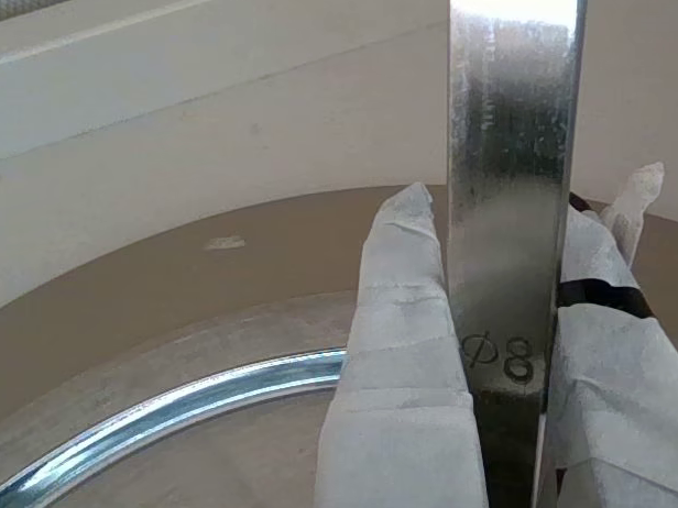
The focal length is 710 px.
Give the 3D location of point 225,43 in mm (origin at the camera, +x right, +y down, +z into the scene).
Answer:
(-30, -58, 198)

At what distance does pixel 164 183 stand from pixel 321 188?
0.04m

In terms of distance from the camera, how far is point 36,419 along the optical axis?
0.515 feet

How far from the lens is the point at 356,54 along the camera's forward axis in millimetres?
203

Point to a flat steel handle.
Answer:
(511, 117)

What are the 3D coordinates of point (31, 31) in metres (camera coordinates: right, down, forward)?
(-0.080, -0.059, 0.196)

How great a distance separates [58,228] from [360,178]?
0.08 m

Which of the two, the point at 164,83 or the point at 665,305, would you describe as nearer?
the point at 665,305

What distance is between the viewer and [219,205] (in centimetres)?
18.7

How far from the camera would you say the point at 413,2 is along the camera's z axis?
0.20m

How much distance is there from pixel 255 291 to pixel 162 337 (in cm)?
2.2

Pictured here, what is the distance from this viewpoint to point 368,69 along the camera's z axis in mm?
199

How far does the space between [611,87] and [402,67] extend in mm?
58

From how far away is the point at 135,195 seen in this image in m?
0.19

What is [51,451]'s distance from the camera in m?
0.15

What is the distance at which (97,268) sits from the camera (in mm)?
179

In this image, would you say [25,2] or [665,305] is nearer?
[665,305]
